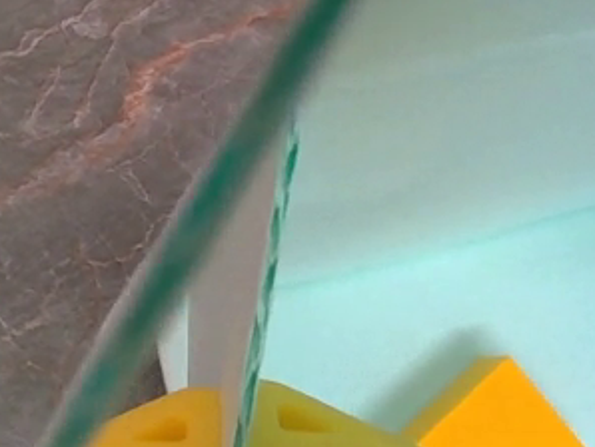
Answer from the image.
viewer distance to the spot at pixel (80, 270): 0.205 metres
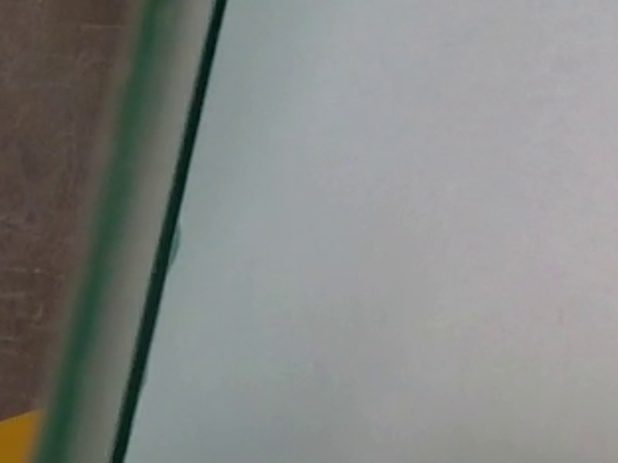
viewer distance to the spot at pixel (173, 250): 0.065 metres
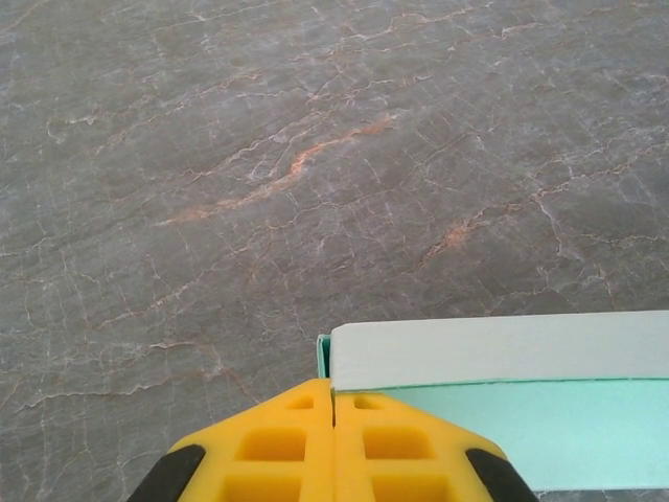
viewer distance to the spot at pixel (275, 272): 0.242 metres
